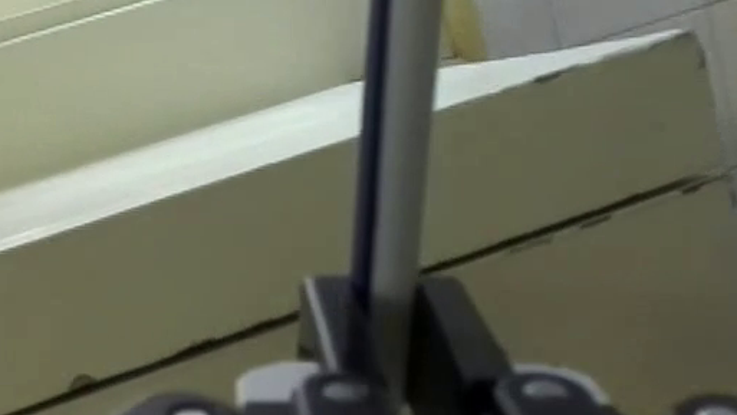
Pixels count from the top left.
Prompt: For this image, determine the depth of the surface at (411, 15). Answer in mm. Just the number.
Response: 143

Prompt: What distance separates the surface at (487, 297) from the camera in mm? Just the number.
Response: 336

Prompt: Along the camera's optical axis, how much farther is the surface at (596, 318) than the surface at (369, 346) in mm? Just the number.
Response: 204

Prompt: Is the gap between the camera and the surface at (454, 135) smaller than 100 mm? True or false?
Response: False

Prompt: What's the range from the camera to the surface at (165, 295) in mm? Just the number.
Response: 297

Prompt: Camera distance of the surface at (305, 194) in mm? Just the number.
Response: 310

Prompt: How far is the surface at (369, 346) from the surface at (454, 135) in mm? Just the number.
Response: 187

Prompt: How far apart, point to point, are the surface at (165, 295) and the surface at (305, 194) in mm? Just the number.
Response: 50

